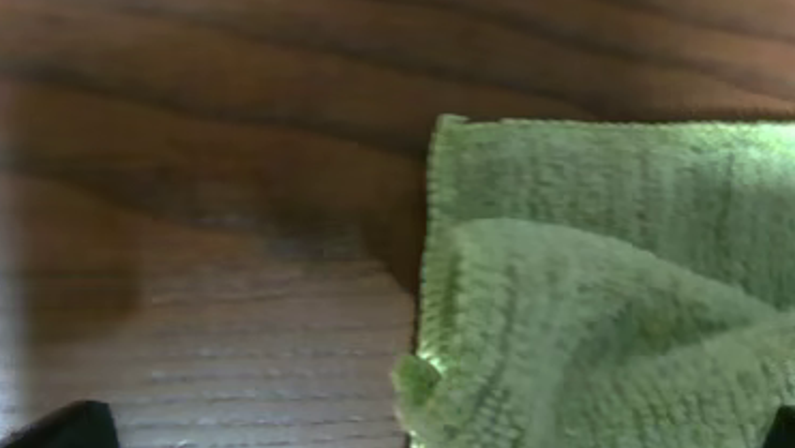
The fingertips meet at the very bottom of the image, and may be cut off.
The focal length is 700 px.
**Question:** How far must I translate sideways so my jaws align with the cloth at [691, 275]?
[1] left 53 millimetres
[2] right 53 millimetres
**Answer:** 2

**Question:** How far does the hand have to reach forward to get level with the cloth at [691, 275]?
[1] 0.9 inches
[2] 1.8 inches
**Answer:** 2

